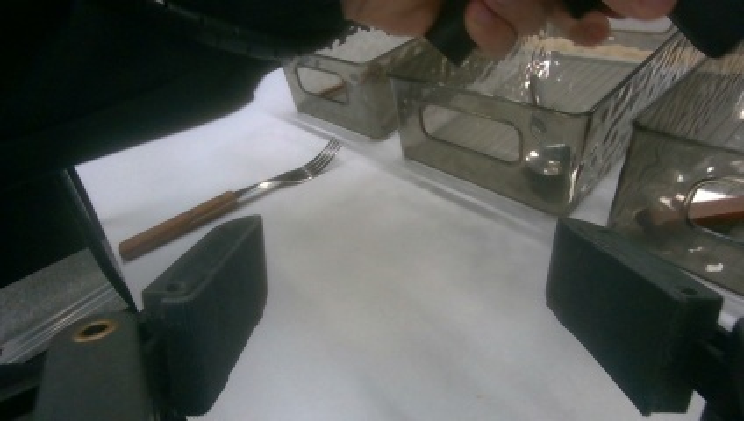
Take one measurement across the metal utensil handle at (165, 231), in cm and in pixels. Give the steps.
Actual size ≈ 9.9 cm
Opposite edges: (120, 254), (236, 196)
Apparent size = √((236 - 120)² + (254 - 196)²) = 130 px
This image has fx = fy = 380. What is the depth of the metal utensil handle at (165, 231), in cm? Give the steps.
Depth = focal length × actual size / apparent size = 380 × 9.9 / 130 = 28.9 cm
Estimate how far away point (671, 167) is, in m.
0.180
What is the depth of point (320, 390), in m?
0.193
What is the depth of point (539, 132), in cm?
22.2
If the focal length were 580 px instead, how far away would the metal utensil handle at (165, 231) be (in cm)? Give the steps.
Depth = focal length × actual size / apparent size = 580 × 9.9 / 130 = 44.2 cm
